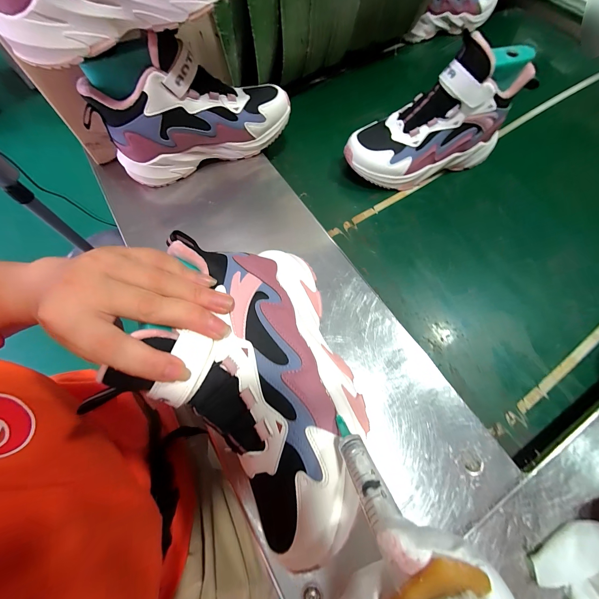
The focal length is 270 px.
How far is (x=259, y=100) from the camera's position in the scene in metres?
0.38

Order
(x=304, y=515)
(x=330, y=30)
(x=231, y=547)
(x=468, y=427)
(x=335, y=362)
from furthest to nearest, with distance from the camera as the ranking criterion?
(x=330, y=30) → (x=231, y=547) → (x=468, y=427) → (x=335, y=362) → (x=304, y=515)

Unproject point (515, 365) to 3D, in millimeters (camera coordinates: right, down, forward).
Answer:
(260, 80, 330)

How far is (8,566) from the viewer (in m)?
0.15

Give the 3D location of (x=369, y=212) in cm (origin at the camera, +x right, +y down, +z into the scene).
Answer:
(10.8, -13.4, 41.9)

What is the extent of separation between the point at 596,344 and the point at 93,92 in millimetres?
658

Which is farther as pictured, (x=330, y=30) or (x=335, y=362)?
(x=330, y=30)

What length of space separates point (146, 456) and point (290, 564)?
222 mm

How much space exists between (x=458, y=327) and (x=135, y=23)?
47.5 cm

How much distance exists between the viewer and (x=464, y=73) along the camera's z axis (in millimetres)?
340

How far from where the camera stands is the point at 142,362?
15.6 centimetres

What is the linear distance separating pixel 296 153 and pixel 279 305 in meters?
0.34

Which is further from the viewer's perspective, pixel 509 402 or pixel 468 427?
pixel 509 402

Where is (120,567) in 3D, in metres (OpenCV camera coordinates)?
(-0.125, 0.187, 0.190)

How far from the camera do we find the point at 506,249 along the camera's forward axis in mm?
398

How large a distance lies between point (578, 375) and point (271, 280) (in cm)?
38.3

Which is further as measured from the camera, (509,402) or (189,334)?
(509,402)

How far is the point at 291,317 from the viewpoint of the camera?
0.733 feet

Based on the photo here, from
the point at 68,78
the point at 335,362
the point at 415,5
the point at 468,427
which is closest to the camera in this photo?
the point at 335,362

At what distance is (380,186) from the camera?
43.0 centimetres

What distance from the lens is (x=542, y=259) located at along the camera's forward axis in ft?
1.27

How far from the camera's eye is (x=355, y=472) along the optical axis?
0.15 m

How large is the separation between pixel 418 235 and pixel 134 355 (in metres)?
0.39
